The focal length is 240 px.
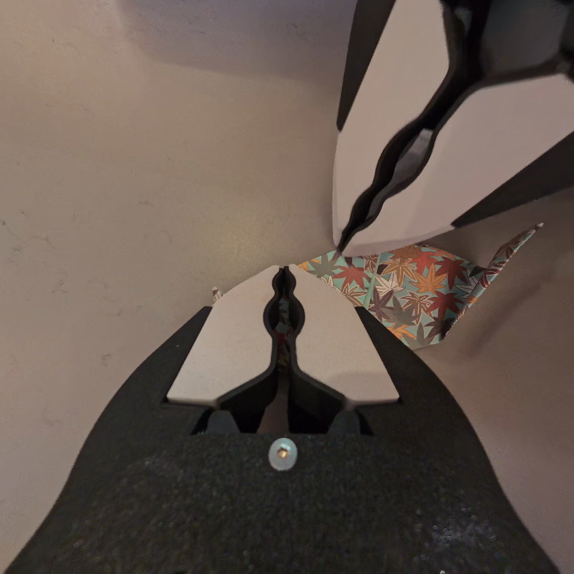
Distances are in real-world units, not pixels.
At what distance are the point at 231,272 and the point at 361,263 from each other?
79mm

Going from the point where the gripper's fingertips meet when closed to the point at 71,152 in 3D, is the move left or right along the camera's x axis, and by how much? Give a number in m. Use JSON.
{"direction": "left", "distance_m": 0.149}

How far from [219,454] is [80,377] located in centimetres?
14.6

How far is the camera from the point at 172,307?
14.7 centimetres

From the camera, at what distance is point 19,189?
0.544 feet

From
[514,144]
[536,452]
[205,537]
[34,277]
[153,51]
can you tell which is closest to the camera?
[205,537]

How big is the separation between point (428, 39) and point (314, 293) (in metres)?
0.087

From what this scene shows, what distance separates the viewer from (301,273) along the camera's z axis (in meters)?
0.117

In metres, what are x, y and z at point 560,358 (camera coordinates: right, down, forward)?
(0.147, 0.038, 0.129)

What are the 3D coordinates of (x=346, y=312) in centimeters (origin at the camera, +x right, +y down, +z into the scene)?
(2.3, 1.0, 9.3)

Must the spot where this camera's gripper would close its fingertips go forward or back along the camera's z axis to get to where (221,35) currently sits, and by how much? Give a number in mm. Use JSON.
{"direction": "forward", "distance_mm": 32}

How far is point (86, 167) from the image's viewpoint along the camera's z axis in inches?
6.51

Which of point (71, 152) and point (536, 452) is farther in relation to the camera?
point (71, 152)

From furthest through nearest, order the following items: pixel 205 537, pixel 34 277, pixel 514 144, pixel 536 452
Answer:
pixel 34 277 > pixel 536 452 > pixel 514 144 > pixel 205 537

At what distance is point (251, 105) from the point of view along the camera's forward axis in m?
0.165

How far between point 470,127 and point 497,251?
3.89 inches

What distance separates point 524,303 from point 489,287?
2.0 centimetres

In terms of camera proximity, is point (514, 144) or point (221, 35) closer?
point (514, 144)

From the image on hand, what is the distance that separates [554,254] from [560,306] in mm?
30

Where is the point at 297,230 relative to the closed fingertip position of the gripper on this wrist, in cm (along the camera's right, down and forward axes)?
(0.8, -2.6, 0.7)

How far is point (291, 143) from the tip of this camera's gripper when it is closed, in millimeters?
86

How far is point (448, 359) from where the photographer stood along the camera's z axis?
13.3cm

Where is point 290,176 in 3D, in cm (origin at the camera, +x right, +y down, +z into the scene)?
(0.2, -7.1, 15.5)

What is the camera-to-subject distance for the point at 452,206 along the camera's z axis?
0.275 feet

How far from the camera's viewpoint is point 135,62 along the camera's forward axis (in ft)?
0.577

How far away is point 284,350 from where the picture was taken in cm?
13.9

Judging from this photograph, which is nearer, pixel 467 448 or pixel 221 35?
pixel 467 448
